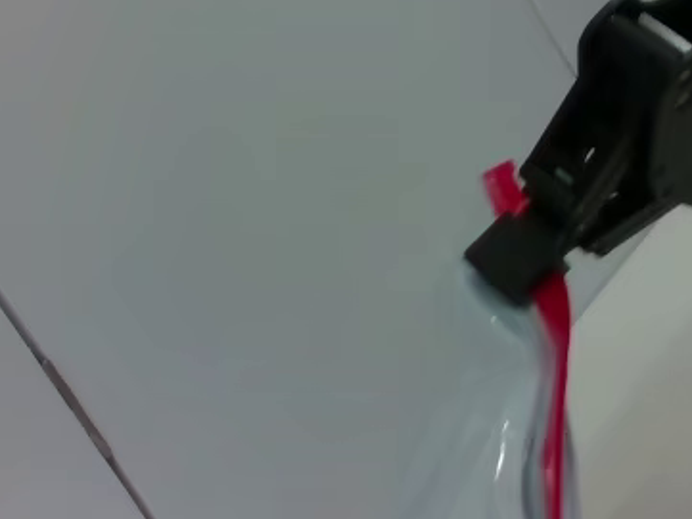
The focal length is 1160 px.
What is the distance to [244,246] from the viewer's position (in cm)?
49.5

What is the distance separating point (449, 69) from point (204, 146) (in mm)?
179

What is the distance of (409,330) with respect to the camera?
1.827 feet

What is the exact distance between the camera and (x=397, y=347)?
54.8cm

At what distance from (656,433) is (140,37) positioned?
316 millimetres

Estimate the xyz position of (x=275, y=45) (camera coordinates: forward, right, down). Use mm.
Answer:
(530, -32, -99)

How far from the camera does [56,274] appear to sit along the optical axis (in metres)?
0.427

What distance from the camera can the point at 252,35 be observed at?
521mm

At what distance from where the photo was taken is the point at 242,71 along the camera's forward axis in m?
0.513

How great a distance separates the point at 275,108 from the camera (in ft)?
1.715

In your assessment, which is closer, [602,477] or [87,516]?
[87,516]

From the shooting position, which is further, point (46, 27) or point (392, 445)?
point (392, 445)

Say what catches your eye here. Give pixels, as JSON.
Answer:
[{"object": "red strip", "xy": [553, 500]}]

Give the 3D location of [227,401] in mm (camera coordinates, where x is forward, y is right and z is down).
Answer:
(472, -48, 57)

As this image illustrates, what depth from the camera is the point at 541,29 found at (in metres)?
0.683

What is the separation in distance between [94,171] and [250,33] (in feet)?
0.374

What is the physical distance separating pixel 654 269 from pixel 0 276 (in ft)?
1.478
